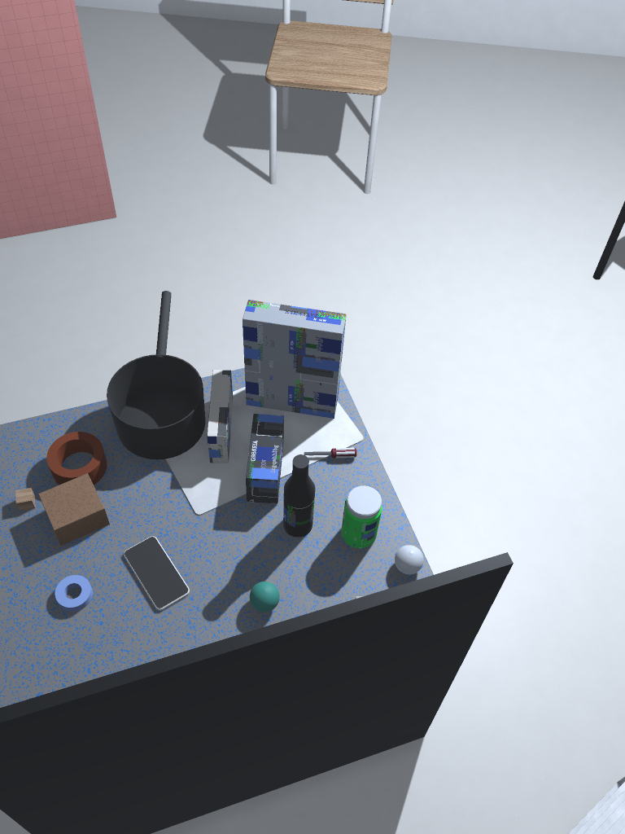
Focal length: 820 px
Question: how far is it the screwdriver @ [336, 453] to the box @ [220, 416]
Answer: ~0.9 feet

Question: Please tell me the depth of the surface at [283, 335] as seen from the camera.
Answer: ~5.4 feet

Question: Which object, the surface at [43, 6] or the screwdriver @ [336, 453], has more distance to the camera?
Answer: the surface at [43, 6]

